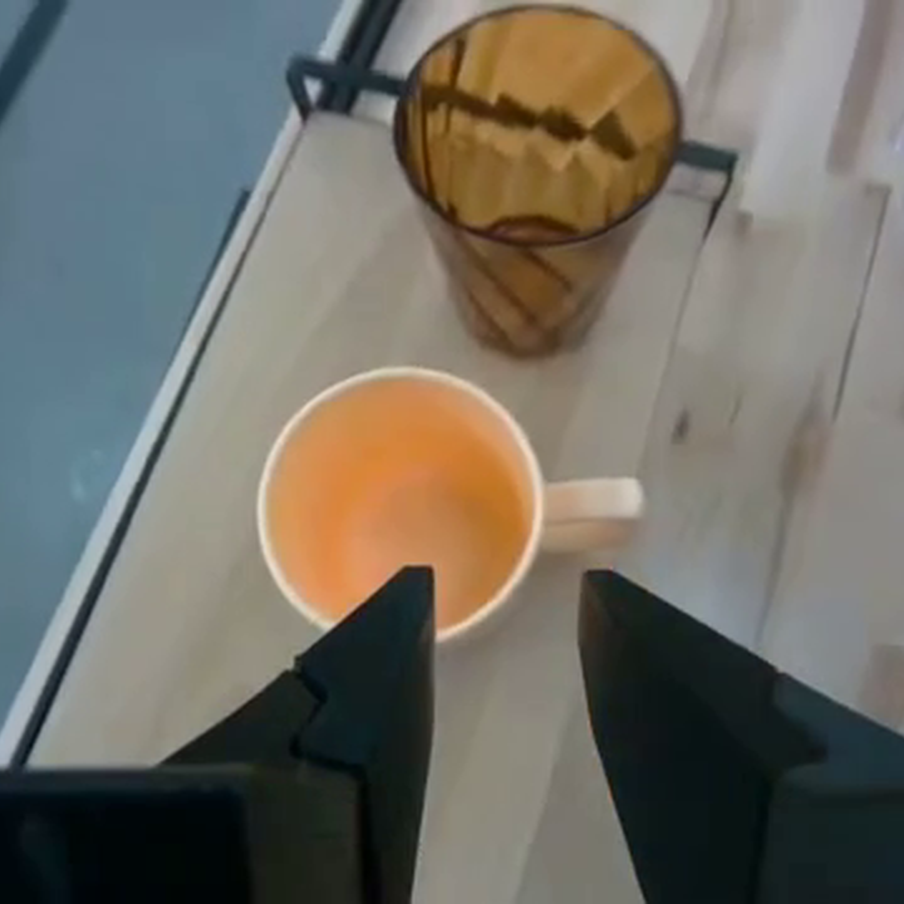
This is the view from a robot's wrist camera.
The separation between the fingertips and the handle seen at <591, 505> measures 15.5 cm.
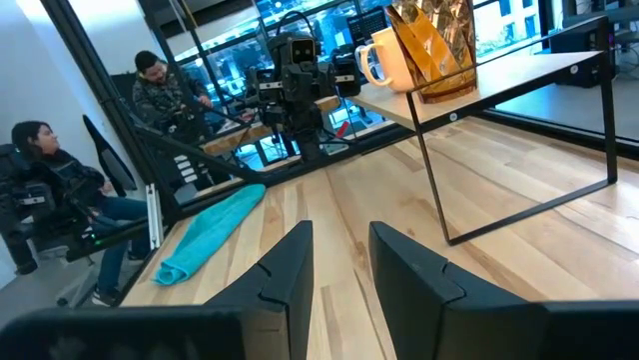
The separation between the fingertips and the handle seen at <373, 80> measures 38.8 cm.
